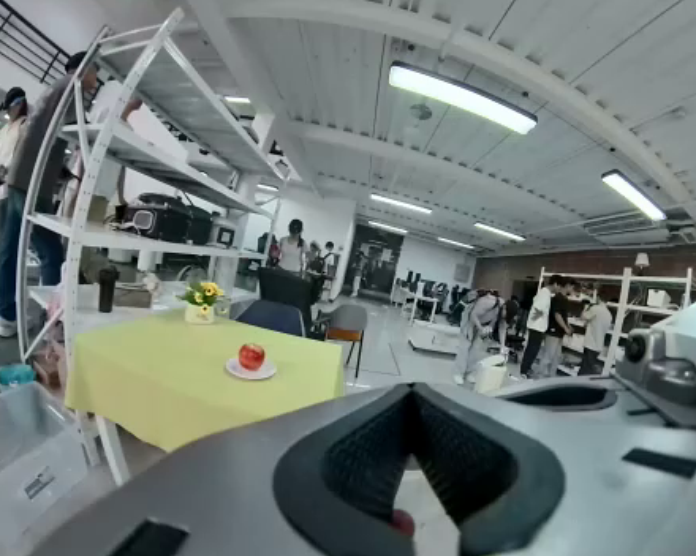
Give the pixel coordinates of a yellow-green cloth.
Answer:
(177, 379)

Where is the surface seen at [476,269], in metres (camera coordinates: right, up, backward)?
(2.879, 0.184, -4.848)

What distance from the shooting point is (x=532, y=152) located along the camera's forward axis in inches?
77.20

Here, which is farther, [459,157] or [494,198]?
[494,198]

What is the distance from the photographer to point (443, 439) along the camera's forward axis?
0.076 metres

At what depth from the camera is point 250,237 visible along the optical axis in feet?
19.678

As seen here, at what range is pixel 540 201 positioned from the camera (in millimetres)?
2772

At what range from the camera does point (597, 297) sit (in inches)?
100.18

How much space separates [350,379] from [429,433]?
2.474 meters

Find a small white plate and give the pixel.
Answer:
[247,375]

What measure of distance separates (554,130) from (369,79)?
1.878 meters

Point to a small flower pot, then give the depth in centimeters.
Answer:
[203, 296], 95.0 centimeters

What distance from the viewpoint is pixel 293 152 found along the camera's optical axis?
365.4 cm

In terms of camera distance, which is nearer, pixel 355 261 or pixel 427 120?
pixel 427 120

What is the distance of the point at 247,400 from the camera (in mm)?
569

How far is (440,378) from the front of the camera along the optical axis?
2668 mm

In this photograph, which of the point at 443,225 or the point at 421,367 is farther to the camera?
the point at 443,225

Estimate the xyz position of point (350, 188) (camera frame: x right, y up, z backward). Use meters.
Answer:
(0.009, 1.901, -4.943)

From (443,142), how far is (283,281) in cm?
248.6

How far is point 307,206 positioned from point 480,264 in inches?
163.42
